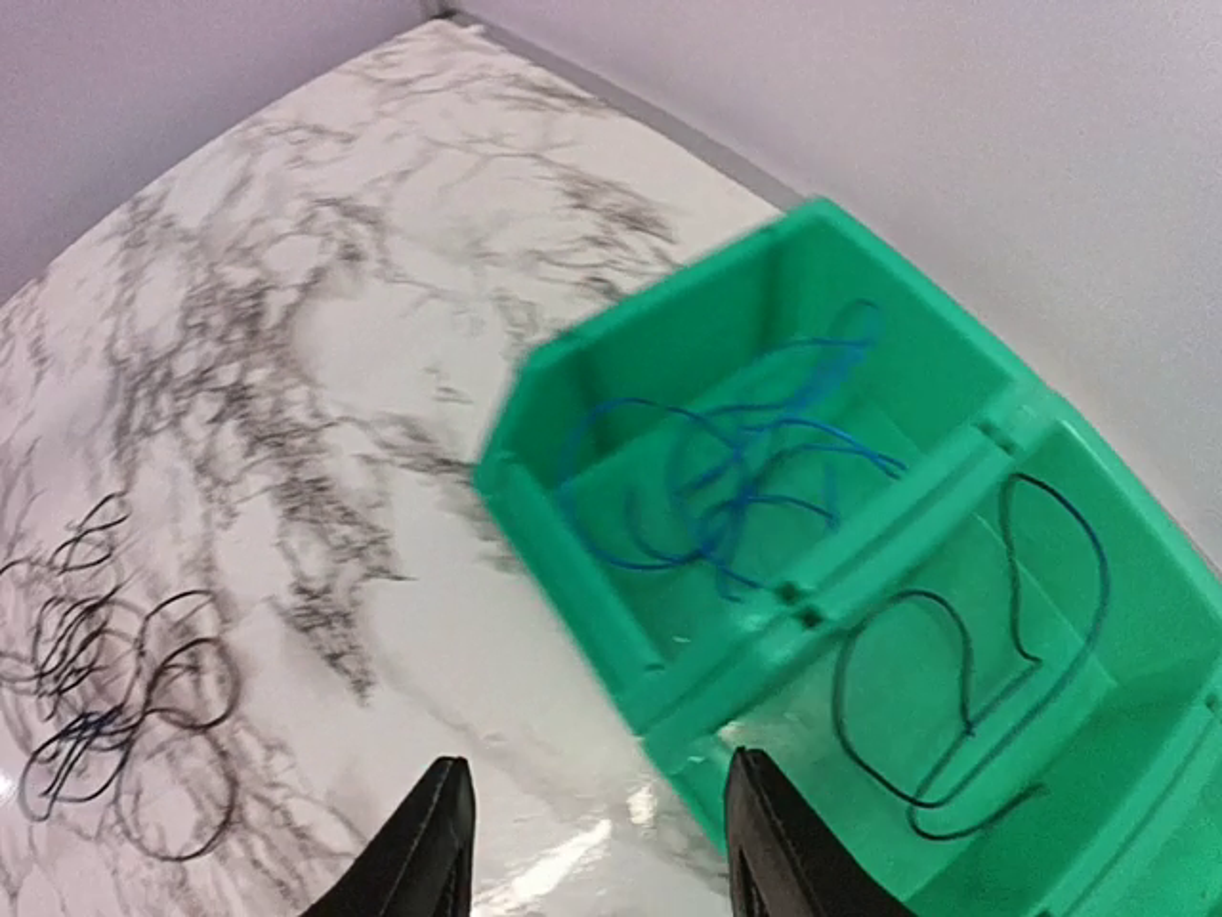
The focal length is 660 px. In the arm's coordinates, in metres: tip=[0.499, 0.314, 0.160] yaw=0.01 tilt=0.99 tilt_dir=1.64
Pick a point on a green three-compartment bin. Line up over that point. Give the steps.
Green three-compartment bin: at (1012, 524)
Going straight down, the gripper lands at: (637, 799)
Gap right in the picture ≈ 0.157 m
Gap up in the picture ≈ 0.086 m
Picture right, in the arm's axes = (cos(yaw), sin(yaw)) = (cos(0.01), sin(0.01)) = (1.000, 0.010)
Picture up, in the arm's axes = (-sin(yaw), cos(yaw)) = (-0.010, 1.000)
Move = gap right × picture right + gap up × picture up = 0.157 × (1.000, 0.010) + 0.086 × (-0.010, 1.000) = (0.156, 0.088) m
New position = tip + move = (0.499, 0.314) + (0.156, 0.088) = (0.655, 0.402) m
Distance to move = √(0.156² + 0.088²) = 0.179 m
Lined up to begin with (within 0.02 m)? 0.179 ≥ 0.02, so no
